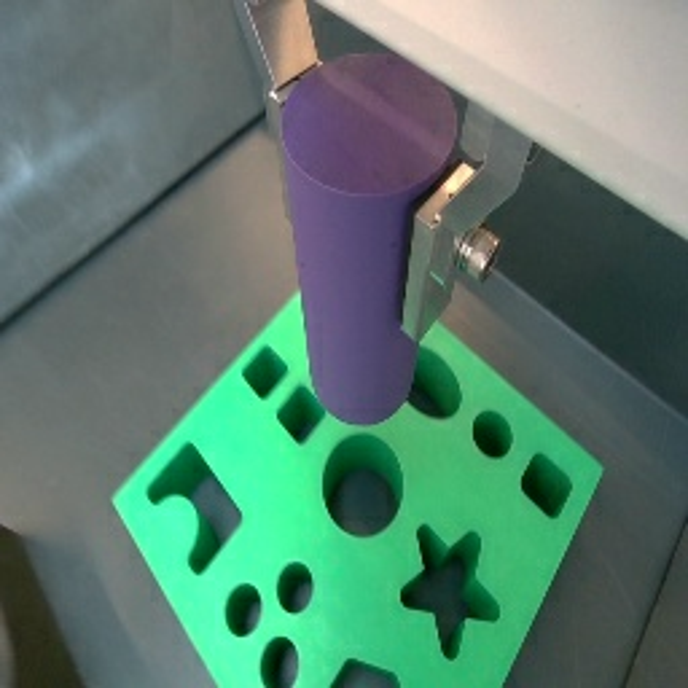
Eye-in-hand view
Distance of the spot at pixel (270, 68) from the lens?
About 5.0 in.
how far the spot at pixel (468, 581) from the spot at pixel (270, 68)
I'd say 9.6 in.
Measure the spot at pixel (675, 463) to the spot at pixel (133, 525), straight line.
Roughly 15.5 in.
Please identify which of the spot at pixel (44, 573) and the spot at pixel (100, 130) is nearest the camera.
Pretty sure it's the spot at pixel (44, 573).
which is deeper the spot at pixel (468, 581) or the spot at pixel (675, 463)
The spot at pixel (675, 463) is the more distant one.
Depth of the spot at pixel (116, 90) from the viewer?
The camera is 17.5 in from the spot at pixel (116, 90).
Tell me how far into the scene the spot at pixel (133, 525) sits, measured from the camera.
Close to 10.6 in.
